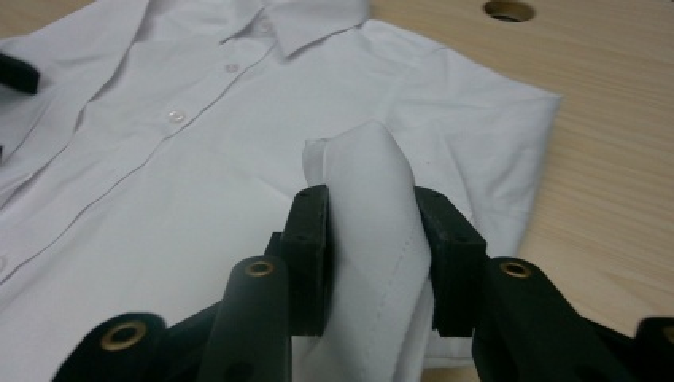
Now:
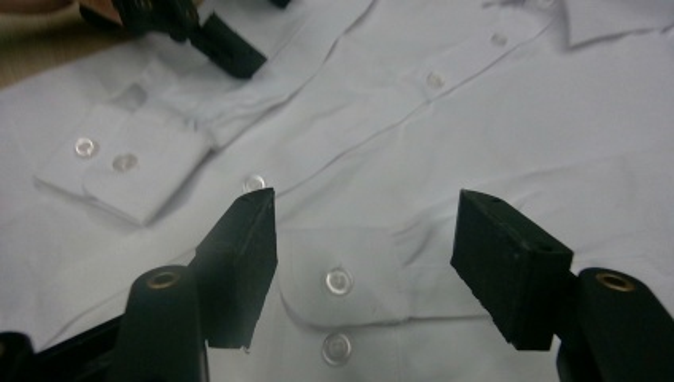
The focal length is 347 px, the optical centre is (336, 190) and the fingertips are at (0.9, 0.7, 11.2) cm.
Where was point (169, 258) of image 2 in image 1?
out of view
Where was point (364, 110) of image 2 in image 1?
[111, 163]
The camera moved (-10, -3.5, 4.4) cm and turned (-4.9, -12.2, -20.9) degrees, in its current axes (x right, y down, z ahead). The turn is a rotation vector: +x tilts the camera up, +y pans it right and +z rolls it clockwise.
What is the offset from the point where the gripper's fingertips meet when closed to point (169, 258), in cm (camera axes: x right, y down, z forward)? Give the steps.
Same point in image 1: out of view, so can't triangulate
Depth ≈ 16.2 cm
Right of the camera = (x - centre x) * depth / focal length = (169 - 336) * 16.2 / 347 = -7.8 cm
Down from the camera = (y - centre y) * depth / focal length = (258 - 190) * 16.2 / 347 = 3.2 cm
Offset = (right, down, depth) - fingertips = (-7.8, 3.2, 16.2) - (0.9, 0.7, 11.2) = (-8.7, 2.5, 5.0) cm
Between the fingers? no
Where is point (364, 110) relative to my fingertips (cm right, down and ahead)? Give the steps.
Same point in image 1: (111, 163)
Lens distortion: small
With the camera's turn undone = (111, 163) rotated by (4.9, 12.2, 20.9) degrees = (227, 78)
Disparity in x = 227 - 364 = -137 px
Pixels from centre = 227 - 336 = -109 px
Depth = (focal length * move right - pixels from centre * move ahead) / disparity = (347 * (-10) - (-109) * 4.4) / (-137) = (-3470 - (-479.6)) / (-137) = -2990.4 / (-137) = 21.8 cm
Right of the camera = (x - centre x) * depth / focal length = (364 - 336) * 21.8 / 347 = 1.8 cm
Down from the camera = (y - centre y) * depth / focal length = (110 - 190) * 21.8 / 347 = -5.0 cm
Offset = (right, down, depth) - fingertips = (1.8, -5.0, 21.8) - (0.9, 0.7, 11.2) = (0.9, -5.7, 10.6) cm
Between the fingers? no
